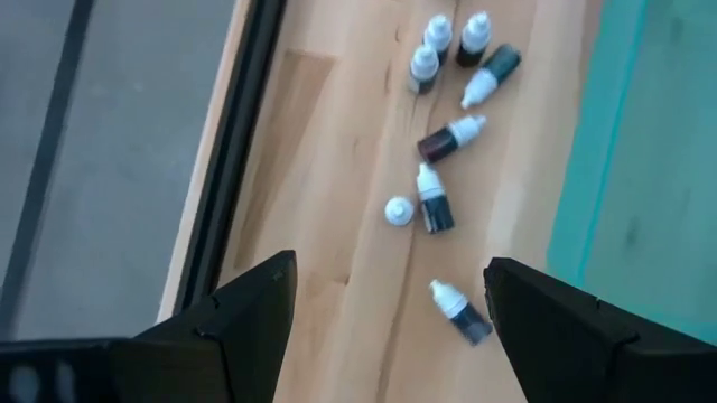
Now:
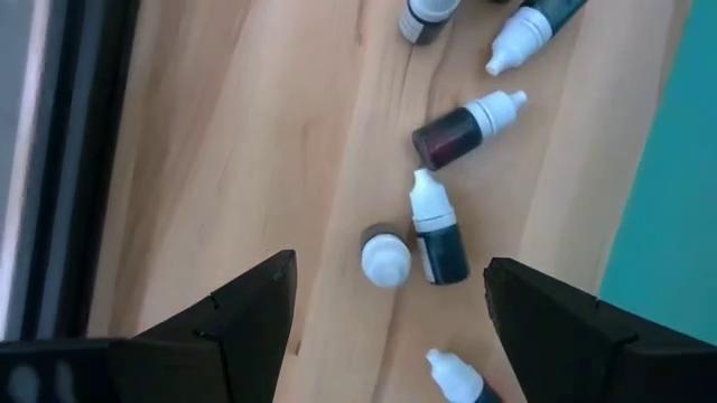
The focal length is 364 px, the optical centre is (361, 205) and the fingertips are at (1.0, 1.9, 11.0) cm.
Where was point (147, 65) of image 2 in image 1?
[269, 112]
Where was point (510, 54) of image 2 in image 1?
[473, 96]
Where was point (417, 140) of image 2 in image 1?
[420, 147]
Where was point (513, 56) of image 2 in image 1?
[475, 98]
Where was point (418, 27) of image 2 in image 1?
[417, 84]
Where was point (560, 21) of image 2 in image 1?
[502, 76]
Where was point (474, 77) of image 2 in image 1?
[455, 111]
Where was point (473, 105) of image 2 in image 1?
[452, 125]
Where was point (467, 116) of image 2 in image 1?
[448, 132]
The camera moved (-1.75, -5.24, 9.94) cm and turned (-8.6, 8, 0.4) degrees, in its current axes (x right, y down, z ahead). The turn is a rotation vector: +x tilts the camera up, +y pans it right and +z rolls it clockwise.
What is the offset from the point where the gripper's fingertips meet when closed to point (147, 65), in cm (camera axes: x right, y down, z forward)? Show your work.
Same point in image 1: (269, 112)
Lens distortion: small
With the camera's turn undone = (269, 112) rotated by (8.6, -8, -0.4) degrees = (205, 46)
Parallax in x = 205 − 147 = 58 px
Pixels from centre = 205 − 361 = -156 px
Depth = (focal length × move right − pixels from centre × move ahead) ÷ parallax = (364 × (-1.75) − (-156) × 9.94) ÷ 58 = (-637 − (-1550.64)) ÷ 58 = 913.64 ÷ 58 = 15.8 cm
Right of the camera ≈ -9.5 cm
Down from the camera ≈ -6.1 cm
From the fingertips = (right, down, depth) − fingertips = (-9.5, -6.1, 15.8) − (1.0, 1.9, 11.0) = (-10.5, -8.0, 4.8) cm
Would the fingertips close on that exact spot? no
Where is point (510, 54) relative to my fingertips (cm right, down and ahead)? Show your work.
Same point in image 1: (473, 96)
Lens distortion: small
With the camera's turn undone = (473, 96) rotated by (8.6, -8, -0.4) degrees = (423, 37)
Parallax in x = 423 − 510 = -87 px
Pixels from centre = 423 − 361 = 62 px
Depth = (focal length × move right − pixels from centre × move ahead) ÷ parallax = (364 × (-1.75) − 62 × 9.94) ÷ (-87) = (-637 − 616.28) ÷ (-87) = -1253.28 ÷ (-87) = 14.4 cm
Right of the camera = (x − centre x) × depth ÷ focal length = (510 − 361) × 14.4 ÷ 364 = 5.9 cm
Down from the camera = (y − centre y) × depth ÷ focal length = (54 − 205) × 14.4 ÷ 364 = -6.0 cm
From the fingertips = (right, down, depth) − fingertips = (5.9, -6.0, 14.4) − (1.0, 1.9, 11.0) = (4.9, -7.9, 3.4) cm
Would the fingertips close on that exact spot? no
